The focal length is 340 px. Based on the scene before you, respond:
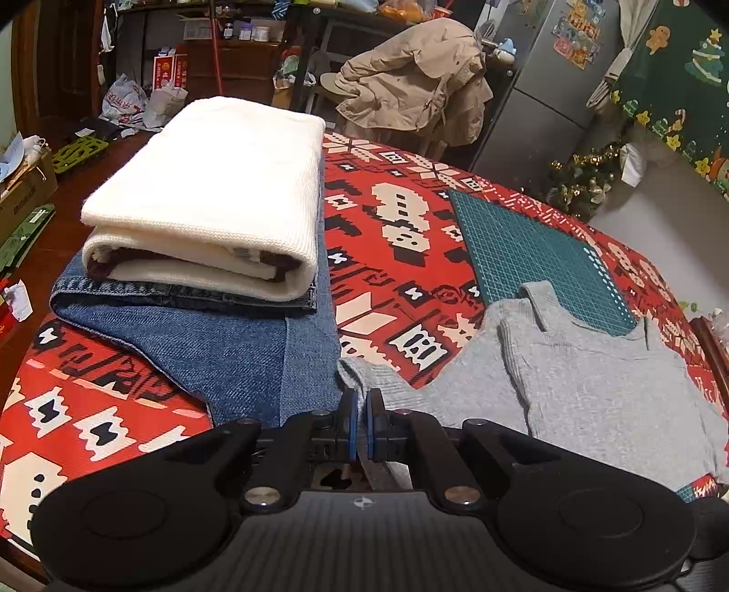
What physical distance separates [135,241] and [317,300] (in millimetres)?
116

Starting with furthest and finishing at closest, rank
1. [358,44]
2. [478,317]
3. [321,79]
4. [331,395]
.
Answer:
1. [358,44]
2. [321,79]
3. [478,317]
4. [331,395]

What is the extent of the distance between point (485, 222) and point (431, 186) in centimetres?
8.5

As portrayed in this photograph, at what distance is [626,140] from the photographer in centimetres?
102.2

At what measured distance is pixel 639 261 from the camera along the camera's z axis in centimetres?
55.4

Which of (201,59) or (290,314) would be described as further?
(201,59)

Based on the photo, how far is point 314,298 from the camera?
19.7 centimetres

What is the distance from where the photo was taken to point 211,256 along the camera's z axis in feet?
0.53

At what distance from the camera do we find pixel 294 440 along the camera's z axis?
86 millimetres

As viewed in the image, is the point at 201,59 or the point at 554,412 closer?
the point at 554,412

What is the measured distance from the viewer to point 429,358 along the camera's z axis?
9.18 inches

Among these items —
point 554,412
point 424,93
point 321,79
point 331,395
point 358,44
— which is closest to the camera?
point 331,395

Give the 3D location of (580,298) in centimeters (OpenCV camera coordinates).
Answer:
(26.3, -2.4, 35.2)

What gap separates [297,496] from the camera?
61 millimetres

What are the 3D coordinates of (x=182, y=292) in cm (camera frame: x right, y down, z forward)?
(-10.6, -1.5, 17.9)

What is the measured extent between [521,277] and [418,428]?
295mm

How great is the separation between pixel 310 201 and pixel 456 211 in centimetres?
23.9

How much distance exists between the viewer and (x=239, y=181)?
0.18 metres

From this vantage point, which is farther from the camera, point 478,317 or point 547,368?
point 478,317

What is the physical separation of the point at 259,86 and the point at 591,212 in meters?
1.74

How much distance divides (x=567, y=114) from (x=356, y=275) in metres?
1.72

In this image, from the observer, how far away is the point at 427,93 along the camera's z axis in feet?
2.81

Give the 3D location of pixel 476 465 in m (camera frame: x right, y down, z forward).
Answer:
(0.030, 0.039, 0.081)
